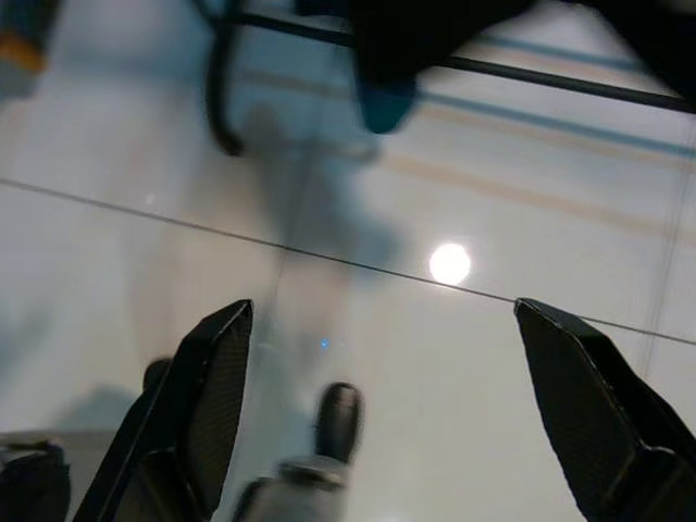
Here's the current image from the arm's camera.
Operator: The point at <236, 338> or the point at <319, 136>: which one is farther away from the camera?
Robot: I think the point at <319, 136>.
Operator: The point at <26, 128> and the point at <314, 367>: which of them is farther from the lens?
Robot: I'd go with the point at <26, 128>.
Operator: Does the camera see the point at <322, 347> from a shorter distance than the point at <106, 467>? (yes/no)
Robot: no
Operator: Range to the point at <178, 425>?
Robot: Looks like 2.8 in.
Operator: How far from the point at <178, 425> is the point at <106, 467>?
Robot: About 0.4 in, straight-line.
